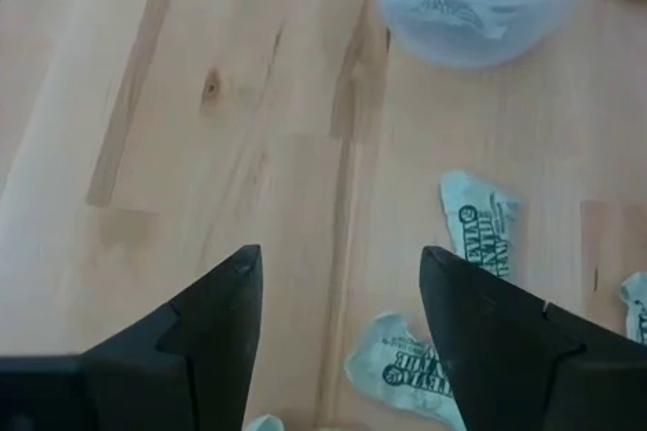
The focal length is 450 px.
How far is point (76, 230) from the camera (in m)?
0.203
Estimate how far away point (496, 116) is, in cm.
20.2
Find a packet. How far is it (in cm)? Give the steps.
Position in the image: (481, 208)
Opposite edges: (448, 222), (511, 228)
Apparent span = sqrt((511 - 448)^2 + (228 - 222)^2) = 63 px
Actual span: about 2.5 cm
Depth = focal length * actual span / apparent span = 450 * 2.5 / 63 = 17.9 cm
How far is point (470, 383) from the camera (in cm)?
8.1
